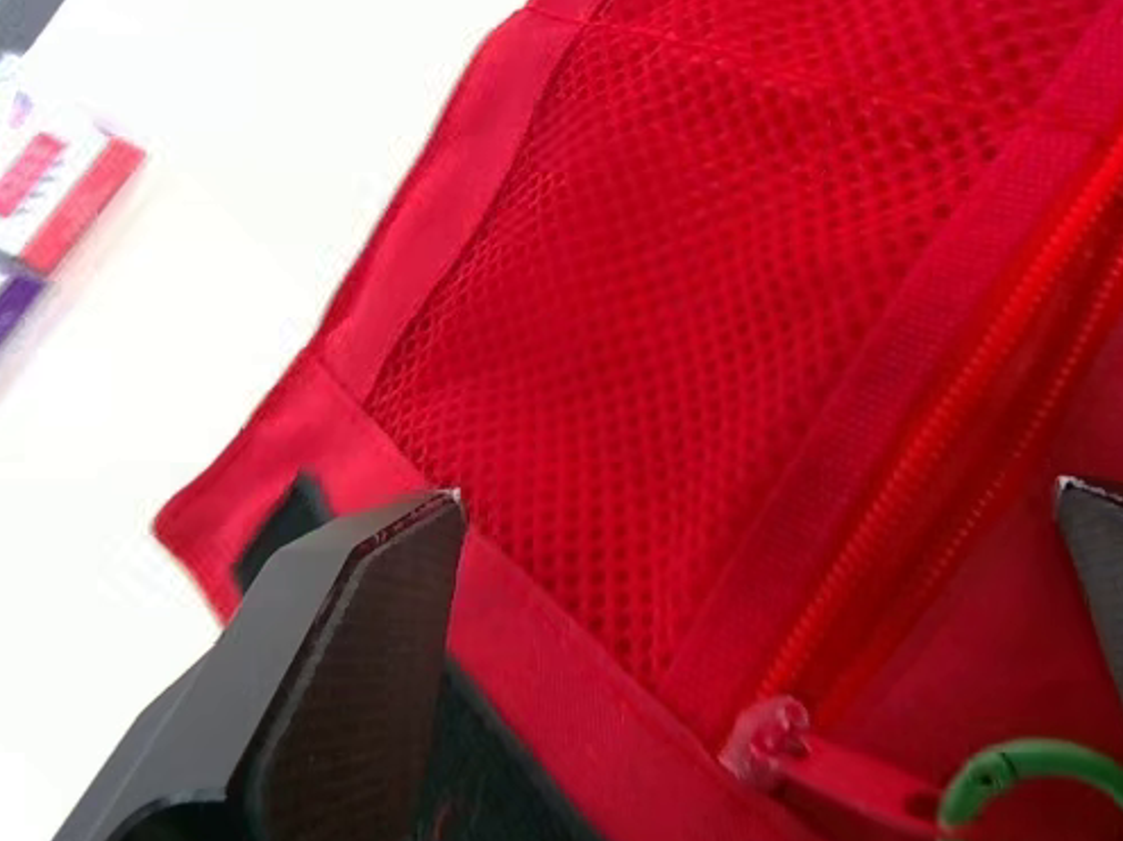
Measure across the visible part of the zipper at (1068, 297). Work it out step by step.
Real span ~ 1.3 cm
Edge pixels: (1010, 263), (1112, 323)
Apparent span = sqrt((1112 - 1010)**2 + (323 - 263)**2) = 118 px
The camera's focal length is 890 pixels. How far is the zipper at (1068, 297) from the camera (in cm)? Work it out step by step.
Distance from the camera = focal length * real span / apparent span = 890 * 1.3 / 118 = 9.8 cm
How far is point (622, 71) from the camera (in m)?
0.156
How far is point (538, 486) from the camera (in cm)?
13.5
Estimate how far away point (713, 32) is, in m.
0.148
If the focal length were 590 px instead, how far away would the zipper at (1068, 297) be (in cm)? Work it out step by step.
Distance from the camera = focal length * real span / apparent span = 590 * 1.3 / 118 = 6.5 cm
